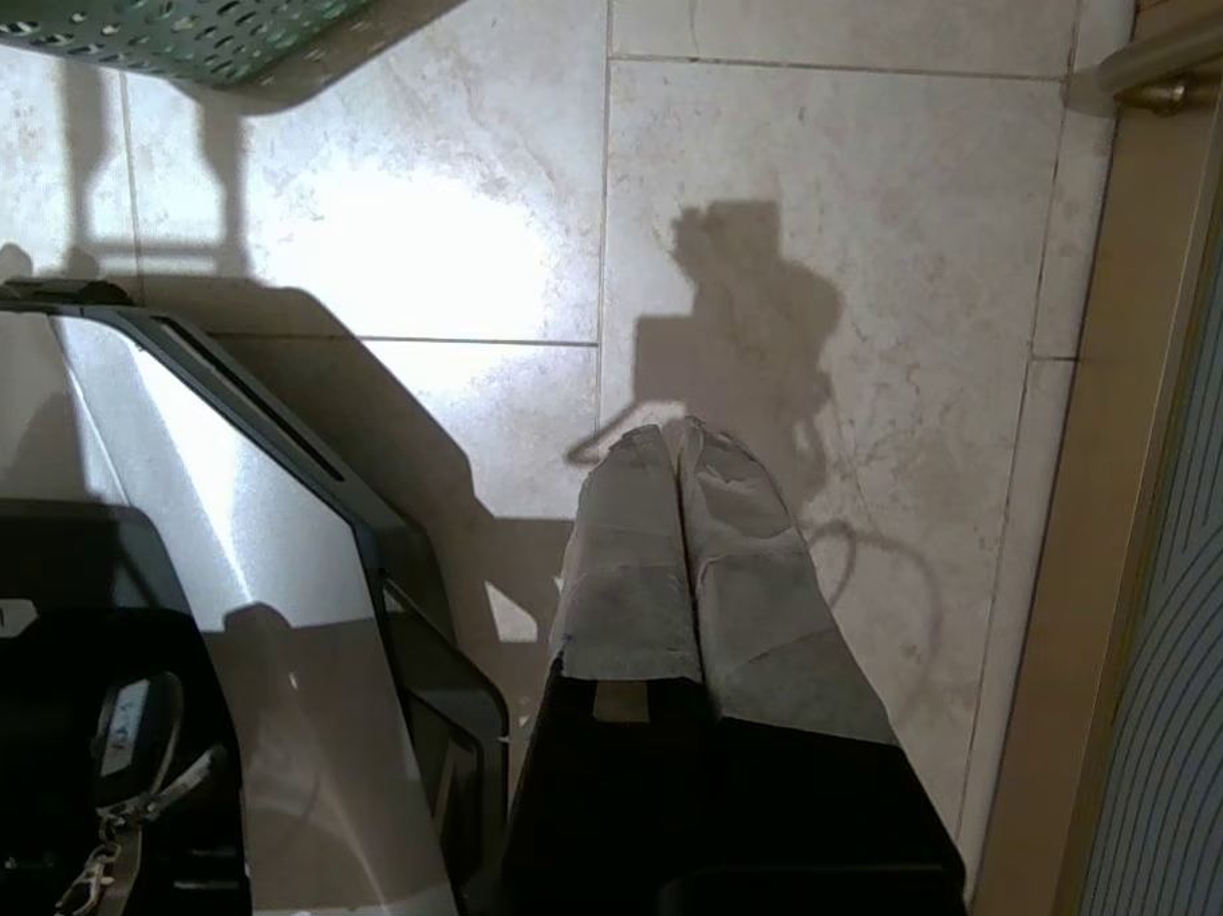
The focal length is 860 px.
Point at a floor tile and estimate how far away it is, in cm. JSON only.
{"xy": [828, 222], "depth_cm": 62.3}
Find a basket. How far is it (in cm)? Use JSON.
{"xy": [208, 42], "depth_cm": 45.8}
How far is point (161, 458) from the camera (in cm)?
40.4
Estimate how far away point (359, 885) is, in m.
0.488
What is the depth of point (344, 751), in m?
0.464
